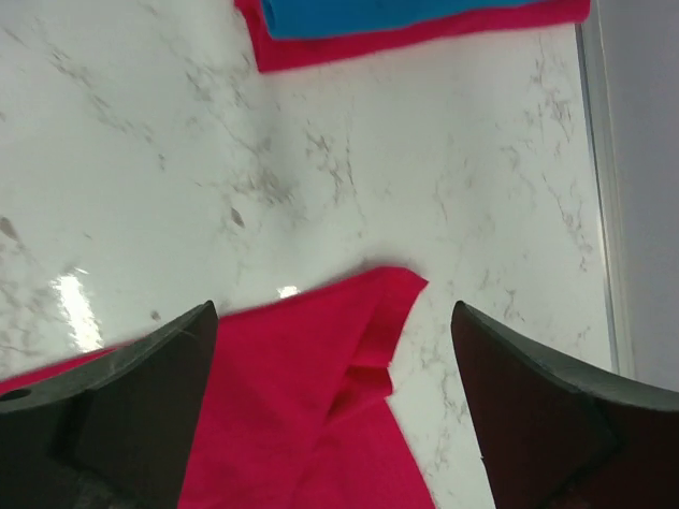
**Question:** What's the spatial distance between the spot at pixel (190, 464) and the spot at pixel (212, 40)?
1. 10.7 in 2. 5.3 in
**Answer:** 1. 10.7 in

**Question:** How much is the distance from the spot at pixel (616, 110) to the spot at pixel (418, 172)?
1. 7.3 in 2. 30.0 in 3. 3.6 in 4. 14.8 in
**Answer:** 1. 7.3 in

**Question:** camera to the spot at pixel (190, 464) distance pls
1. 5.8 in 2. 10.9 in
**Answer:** 2. 10.9 in

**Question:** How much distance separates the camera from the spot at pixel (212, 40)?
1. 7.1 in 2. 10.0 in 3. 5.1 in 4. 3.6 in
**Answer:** 2. 10.0 in

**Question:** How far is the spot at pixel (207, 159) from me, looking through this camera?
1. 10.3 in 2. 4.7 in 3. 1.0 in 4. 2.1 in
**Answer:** 1. 10.3 in

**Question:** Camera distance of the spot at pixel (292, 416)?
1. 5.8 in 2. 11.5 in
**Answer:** 2. 11.5 in

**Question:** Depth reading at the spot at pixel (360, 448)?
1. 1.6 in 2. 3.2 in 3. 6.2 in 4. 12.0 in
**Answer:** 4. 12.0 in

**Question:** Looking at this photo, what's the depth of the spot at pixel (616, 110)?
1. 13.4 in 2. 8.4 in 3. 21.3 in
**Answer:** 1. 13.4 in

